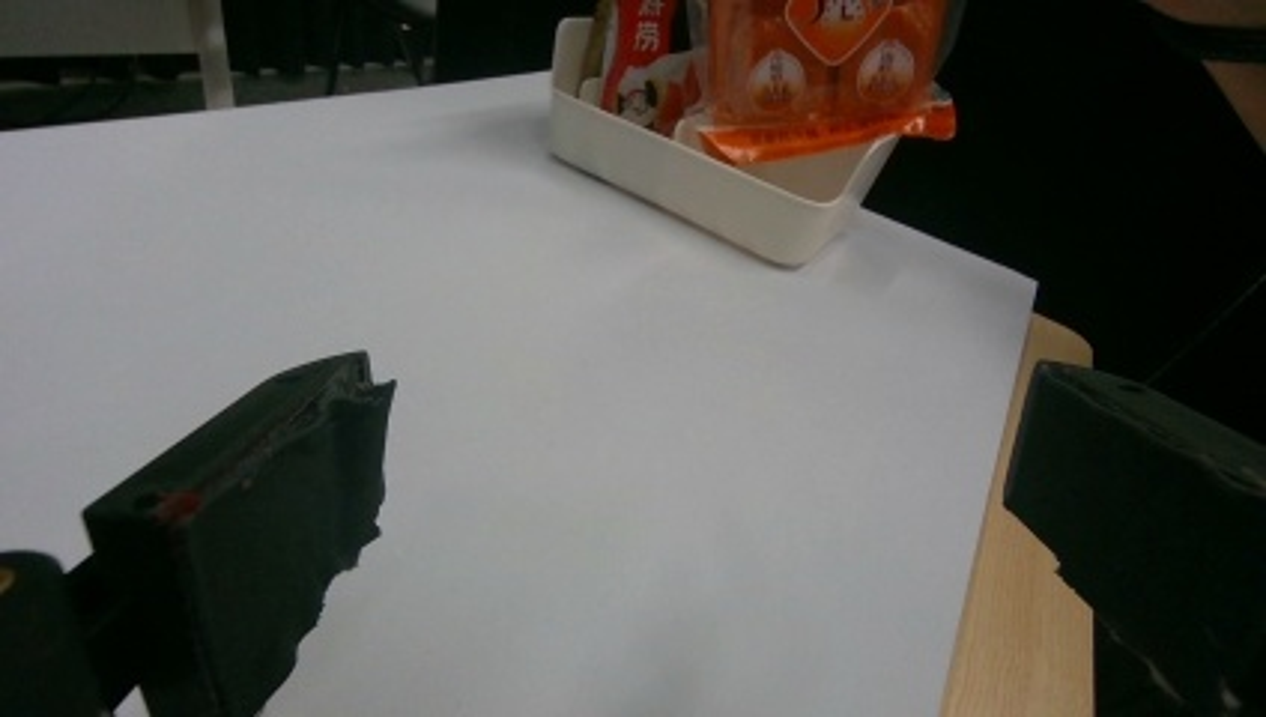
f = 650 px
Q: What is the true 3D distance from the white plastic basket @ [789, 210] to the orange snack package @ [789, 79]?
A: My estimate is 3.1 inches.
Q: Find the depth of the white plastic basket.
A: Estimated at 15.7 inches.
